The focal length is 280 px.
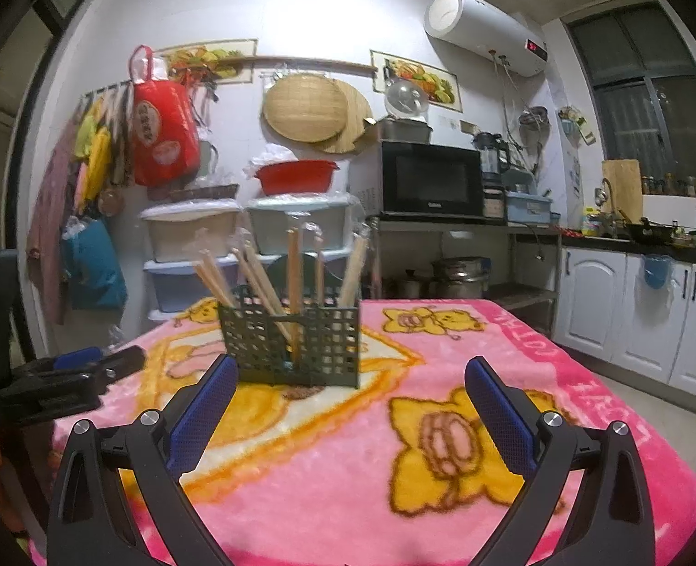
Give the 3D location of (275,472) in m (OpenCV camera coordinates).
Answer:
(-0.062, 0.159, 0.192)

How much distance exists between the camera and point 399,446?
22.4cm

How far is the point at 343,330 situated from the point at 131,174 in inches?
46.97

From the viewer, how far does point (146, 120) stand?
2.168 feet

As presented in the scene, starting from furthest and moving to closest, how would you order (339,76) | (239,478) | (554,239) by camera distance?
(554,239) > (339,76) > (239,478)

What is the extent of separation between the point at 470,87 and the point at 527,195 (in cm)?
83.6

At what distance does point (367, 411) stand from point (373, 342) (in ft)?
0.634

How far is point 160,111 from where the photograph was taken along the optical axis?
67.5cm

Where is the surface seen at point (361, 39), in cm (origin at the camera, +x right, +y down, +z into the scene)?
(6.8, -132.3, 110.3)

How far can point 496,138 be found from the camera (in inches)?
40.98

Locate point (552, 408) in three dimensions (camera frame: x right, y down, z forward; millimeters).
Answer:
(229, 142, 232)

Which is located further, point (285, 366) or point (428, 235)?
point (428, 235)

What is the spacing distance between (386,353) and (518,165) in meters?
1.708

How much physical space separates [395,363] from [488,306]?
385 mm

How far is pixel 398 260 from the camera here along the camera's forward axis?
52.89 inches

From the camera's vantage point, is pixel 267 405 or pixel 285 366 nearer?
pixel 267 405

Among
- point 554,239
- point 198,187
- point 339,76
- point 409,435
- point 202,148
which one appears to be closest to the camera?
point 409,435

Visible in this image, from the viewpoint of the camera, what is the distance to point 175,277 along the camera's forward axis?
0.768 meters

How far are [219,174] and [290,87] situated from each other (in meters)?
0.589

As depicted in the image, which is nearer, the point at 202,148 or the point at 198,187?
the point at 198,187

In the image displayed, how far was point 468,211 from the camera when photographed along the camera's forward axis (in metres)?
0.926

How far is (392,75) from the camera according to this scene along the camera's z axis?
119.8 cm

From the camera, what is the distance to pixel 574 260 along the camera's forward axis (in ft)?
3.876
